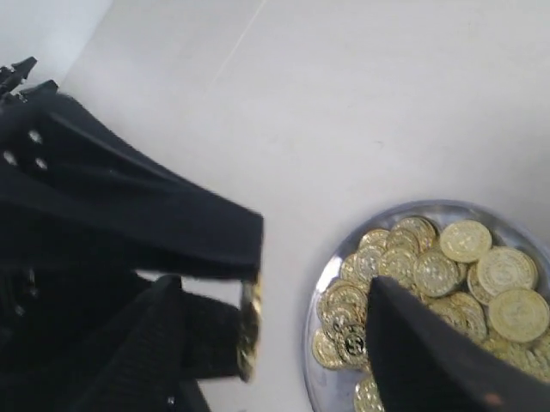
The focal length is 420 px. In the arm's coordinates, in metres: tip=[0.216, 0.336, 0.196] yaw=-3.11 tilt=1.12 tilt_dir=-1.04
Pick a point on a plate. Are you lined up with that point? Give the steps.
Plate: pixel (331, 388)
Where the gripper would land if it went straight down: (526, 386)
Error right in the image ≈ -0.137 m
Error up in the image ≈ 0.008 m
Image right, in the arm's axes = (cos(yaw), sin(yaw)) = (cos(-3.11), sin(-3.11)) = (-1.000, -0.032)
Image up, in the arm's axes = (-sin(yaw), cos(yaw)) = (0.032, -1.000)
Move = error right × image right + error up × image up = -0.137 × (-1.000, -0.032) + 0.008 × (0.032, -1.000) = (0.137, -0.004) m
New position = tip + move = (0.216, 0.336) + (0.137, -0.004) = (0.353, 0.332) m
Distance to move = √(0.137² + (-0.004)²) = 0.137 m
Lined up (within 0.02 m)? 0.137 ≥ 0.02, so no
